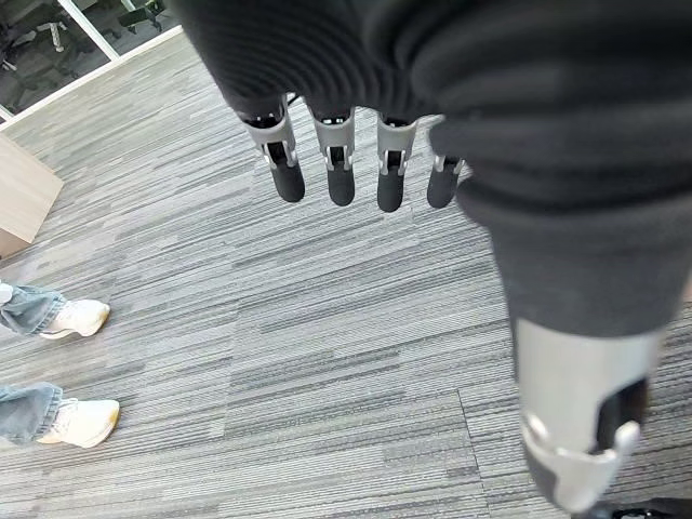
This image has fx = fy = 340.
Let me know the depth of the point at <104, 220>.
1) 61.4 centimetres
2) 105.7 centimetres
2)
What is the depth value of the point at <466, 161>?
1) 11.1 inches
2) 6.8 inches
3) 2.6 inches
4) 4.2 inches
3)
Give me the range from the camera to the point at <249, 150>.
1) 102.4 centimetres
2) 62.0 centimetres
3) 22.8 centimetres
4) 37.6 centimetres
1)
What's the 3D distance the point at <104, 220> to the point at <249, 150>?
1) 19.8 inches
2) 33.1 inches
1)
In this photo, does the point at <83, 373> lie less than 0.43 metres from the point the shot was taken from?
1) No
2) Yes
1)
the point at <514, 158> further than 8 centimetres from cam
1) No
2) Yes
1)
